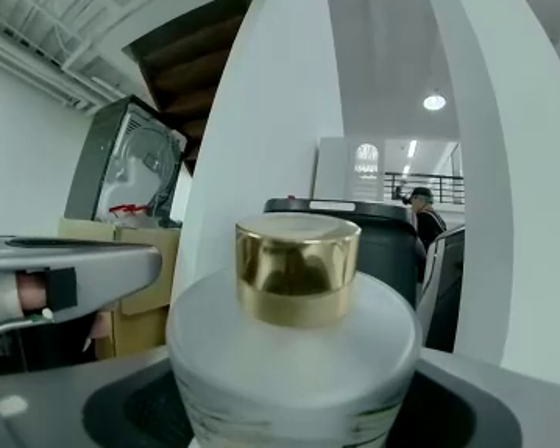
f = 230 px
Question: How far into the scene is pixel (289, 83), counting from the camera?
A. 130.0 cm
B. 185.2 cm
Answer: A

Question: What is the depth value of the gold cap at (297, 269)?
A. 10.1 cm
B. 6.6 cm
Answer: B

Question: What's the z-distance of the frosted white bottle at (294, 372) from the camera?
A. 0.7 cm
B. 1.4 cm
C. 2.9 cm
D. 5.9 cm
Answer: D

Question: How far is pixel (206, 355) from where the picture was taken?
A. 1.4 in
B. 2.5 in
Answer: B

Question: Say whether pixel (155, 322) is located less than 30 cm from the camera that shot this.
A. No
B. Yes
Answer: A

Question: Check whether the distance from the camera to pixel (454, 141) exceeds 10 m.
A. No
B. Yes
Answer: A

